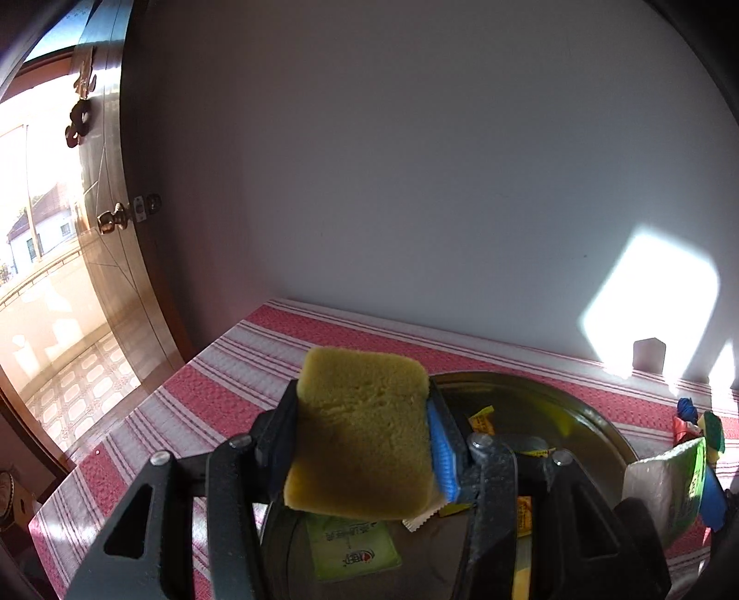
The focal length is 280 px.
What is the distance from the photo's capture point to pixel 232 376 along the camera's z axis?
32.1 centimetres

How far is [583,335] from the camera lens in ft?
0.993

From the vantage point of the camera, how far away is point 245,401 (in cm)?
28.5

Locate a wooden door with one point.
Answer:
(106, 208)

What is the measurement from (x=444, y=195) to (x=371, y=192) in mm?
95

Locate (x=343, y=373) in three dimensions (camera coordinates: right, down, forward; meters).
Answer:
(-0.008, 0.024, 0.118)

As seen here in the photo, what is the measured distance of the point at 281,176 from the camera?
38.6 cm

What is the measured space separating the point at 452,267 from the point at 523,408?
0.664 feet

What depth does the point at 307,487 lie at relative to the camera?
3.52 inches

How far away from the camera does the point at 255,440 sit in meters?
0.080

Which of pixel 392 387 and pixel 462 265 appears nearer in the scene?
pixel 392 387

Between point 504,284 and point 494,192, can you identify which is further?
point 504,284

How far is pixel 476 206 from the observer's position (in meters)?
0.297

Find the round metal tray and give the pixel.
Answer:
(601,429)

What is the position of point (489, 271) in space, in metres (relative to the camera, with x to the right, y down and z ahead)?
(0.163, -0.057, 0.329)

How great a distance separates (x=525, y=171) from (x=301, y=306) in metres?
0.386

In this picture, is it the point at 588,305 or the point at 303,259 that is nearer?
the point at 588,305

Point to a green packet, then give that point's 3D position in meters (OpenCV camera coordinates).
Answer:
(354,545), at (-0.005, 0.143, 0.133)

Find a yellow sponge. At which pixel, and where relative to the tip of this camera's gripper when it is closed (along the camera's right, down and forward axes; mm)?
(360, 434), offset (0, 10, -30)

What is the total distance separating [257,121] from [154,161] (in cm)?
38.7

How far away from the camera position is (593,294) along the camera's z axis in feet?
0.895
